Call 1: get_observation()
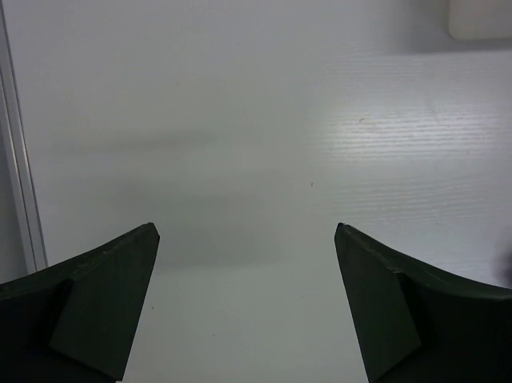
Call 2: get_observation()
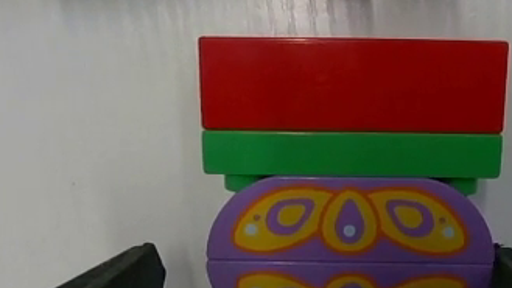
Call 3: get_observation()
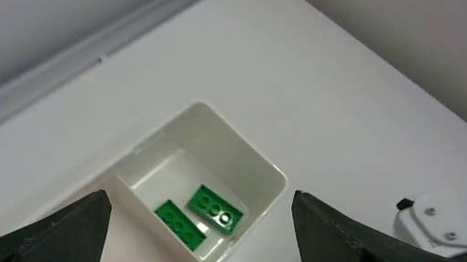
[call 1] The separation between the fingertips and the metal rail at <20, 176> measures 11.4 inches.
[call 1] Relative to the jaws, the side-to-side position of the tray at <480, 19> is 7.7 inches to the right.
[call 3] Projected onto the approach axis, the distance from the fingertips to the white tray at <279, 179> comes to 5.8 inches.
